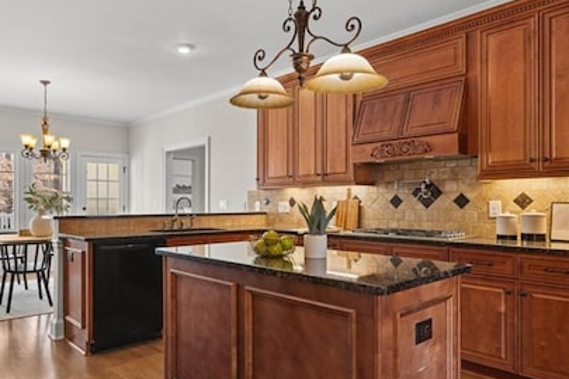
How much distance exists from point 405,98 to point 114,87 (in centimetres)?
394

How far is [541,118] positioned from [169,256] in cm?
267

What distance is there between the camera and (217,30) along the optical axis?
13.9 ft

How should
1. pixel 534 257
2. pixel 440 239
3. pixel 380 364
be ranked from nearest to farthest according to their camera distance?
pixel 380 364 < pixel 534 257 < pixel 440 239

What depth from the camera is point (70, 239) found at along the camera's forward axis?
3671 mm

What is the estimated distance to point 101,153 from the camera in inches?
325

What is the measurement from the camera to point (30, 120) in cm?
738

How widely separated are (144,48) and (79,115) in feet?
12.8

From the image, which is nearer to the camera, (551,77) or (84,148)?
(551,77)

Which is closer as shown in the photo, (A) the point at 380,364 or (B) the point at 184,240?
(A) the point at 380,364

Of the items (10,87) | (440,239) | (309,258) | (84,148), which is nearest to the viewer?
(309,258)

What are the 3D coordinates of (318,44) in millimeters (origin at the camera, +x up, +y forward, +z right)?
(1432, 4727, 321)

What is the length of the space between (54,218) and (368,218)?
115 inches

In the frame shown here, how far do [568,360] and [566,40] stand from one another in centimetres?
205

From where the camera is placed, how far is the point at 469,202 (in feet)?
13.0

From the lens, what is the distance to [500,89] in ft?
11.7

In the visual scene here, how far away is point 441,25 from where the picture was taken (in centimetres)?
389

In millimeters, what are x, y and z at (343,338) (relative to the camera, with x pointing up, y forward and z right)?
(-538, 1648, 209)

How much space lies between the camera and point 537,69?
3376mm

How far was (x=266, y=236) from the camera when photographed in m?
2.21

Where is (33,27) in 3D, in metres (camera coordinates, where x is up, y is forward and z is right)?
(1.42, 4.03, -2.21)

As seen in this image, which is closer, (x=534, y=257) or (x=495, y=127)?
(x=534, y=257)

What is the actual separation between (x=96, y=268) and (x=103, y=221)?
64 cm
